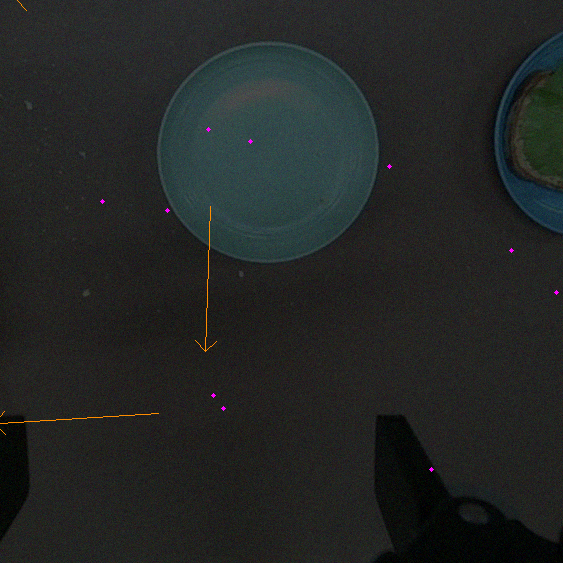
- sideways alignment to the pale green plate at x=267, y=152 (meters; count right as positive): 0.03
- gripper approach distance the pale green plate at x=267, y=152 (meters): 0.39
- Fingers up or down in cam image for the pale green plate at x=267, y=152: up
